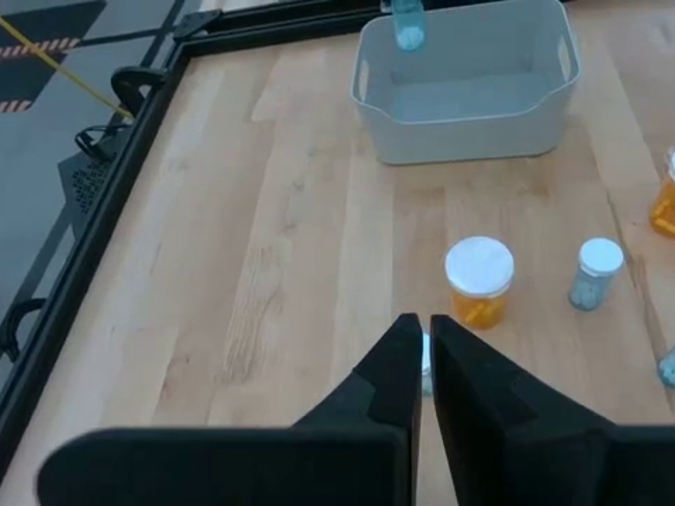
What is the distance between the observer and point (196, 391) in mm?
372

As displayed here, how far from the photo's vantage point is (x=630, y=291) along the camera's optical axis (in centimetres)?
32.1

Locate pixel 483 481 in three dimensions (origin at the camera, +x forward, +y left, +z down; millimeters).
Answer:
(66, -22, 34)

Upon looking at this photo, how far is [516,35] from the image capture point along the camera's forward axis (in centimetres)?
44.6

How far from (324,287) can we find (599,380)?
224 mm

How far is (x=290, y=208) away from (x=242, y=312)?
11.5 centimetres

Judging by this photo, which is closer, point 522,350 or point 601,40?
point 522,350

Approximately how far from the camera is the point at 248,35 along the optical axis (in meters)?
0.631

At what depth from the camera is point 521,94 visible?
0.460m

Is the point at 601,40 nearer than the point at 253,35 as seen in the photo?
Yes

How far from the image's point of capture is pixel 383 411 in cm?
6.1

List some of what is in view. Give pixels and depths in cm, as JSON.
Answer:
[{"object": "bottle", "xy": [409, 23], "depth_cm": 32.7}]

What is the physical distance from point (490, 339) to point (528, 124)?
19.0cm

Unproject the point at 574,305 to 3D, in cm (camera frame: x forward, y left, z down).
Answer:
(32.6, -17.9, 4.0)

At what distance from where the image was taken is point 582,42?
1.598 feet

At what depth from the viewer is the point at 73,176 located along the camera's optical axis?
3.452 ft

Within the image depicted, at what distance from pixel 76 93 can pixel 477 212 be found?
2.640 metres

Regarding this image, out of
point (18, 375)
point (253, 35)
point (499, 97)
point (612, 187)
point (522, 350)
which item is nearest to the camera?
point (522, 350)
